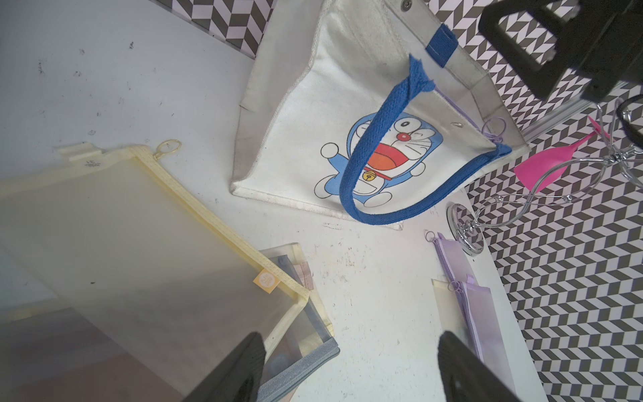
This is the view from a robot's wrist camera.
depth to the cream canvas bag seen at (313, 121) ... 24 cm
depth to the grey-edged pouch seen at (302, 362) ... 22 cm
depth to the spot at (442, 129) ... 24 cm
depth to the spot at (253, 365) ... 8 cm
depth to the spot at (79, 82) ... 24 cm
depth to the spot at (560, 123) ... 64 cm
